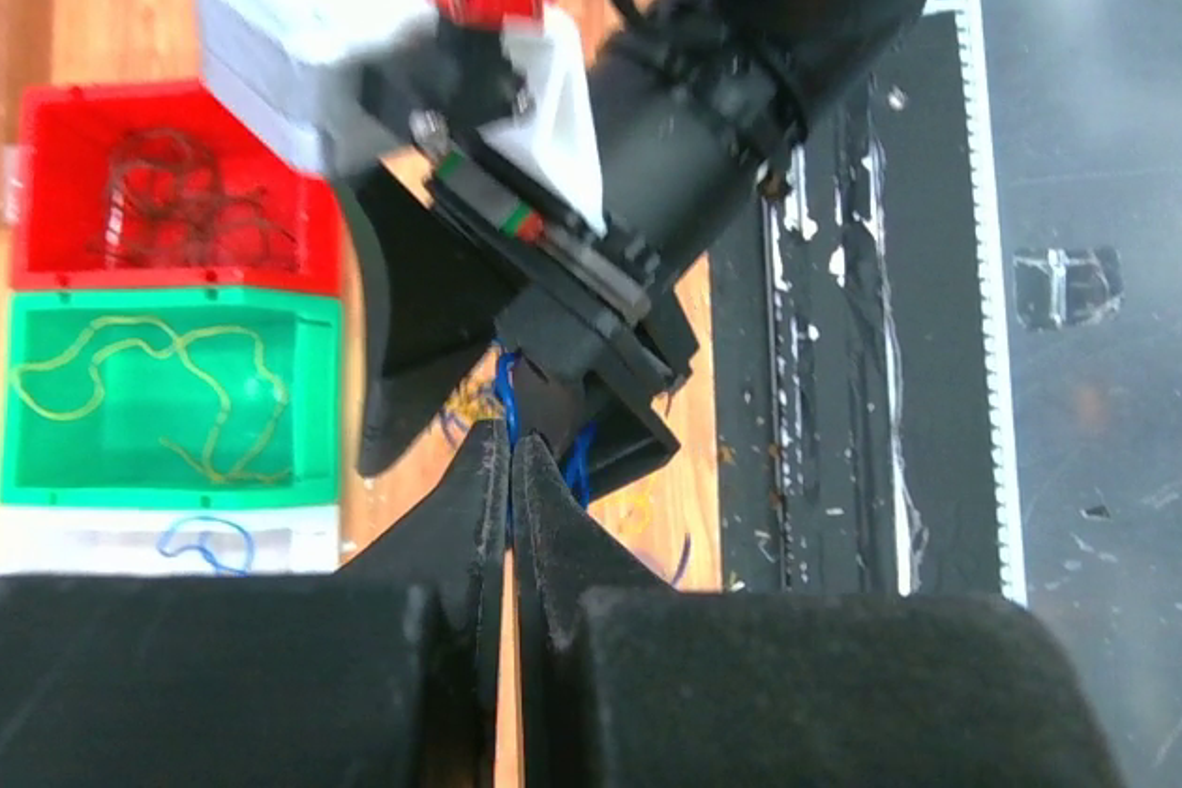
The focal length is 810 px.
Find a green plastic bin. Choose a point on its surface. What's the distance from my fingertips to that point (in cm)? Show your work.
Where the fingertips would meet: at (509, 447), depth ≈ 14.9 cm
Green plastic bin: at (137, 436), depth ≈ 51.9 cm
Ahead = object depth - fingertip depth = 51.9 - 14.9 = 37.0 cm
Right of the fingertips ≈ -24.1 cm
Down from the fingertips ≈ 3.9 cm
Distance = √(ahead² + right² + down²) = √(37.0² + (-24.1)² + 3.9²) = 44.3 cm
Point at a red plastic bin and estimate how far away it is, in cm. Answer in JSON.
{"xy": [164, 205], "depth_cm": 52.9}
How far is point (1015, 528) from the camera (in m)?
0.45
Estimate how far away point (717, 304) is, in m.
0.50
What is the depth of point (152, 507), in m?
0.43
